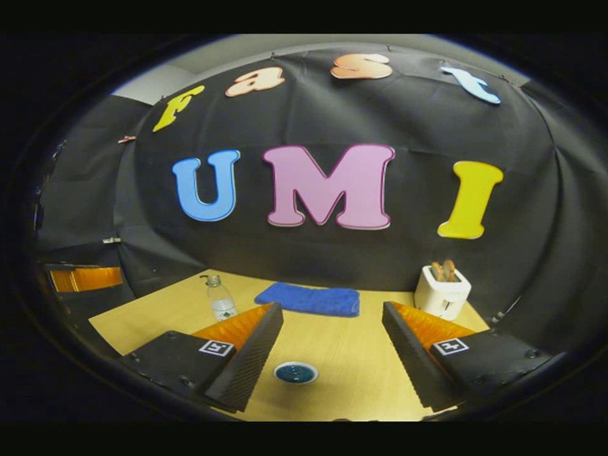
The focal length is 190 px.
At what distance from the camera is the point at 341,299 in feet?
2.046

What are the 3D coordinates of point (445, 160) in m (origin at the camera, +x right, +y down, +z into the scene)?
(0.391, -0.237, 0.398)

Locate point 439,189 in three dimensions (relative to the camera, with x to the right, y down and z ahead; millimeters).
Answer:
(380, -139, 434)

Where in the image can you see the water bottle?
(220,301)

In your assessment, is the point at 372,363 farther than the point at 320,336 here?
No

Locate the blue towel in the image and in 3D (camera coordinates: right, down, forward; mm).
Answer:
[311, 299], at (22, 284, 630)

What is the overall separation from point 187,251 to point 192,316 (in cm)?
40.4

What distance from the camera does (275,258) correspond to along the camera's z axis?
0.677 metres

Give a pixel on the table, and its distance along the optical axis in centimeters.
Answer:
[356, 373], 28.6 centimeters

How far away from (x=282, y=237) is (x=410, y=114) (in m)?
0.611

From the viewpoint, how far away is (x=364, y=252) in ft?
1.871

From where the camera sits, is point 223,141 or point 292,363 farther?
point 223,141

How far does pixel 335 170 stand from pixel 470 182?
42.2cm

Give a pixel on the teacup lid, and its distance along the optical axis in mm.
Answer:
(296,372), 290 mm

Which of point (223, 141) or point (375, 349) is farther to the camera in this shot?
point (223, 141)

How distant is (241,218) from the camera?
0.661 meters

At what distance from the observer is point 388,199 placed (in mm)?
494

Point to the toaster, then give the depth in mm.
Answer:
[443,290], 379 mm

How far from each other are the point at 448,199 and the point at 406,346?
0.540 m

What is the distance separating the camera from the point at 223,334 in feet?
0.287

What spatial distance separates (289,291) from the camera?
27.05 inches

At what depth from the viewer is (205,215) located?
0.681 meters
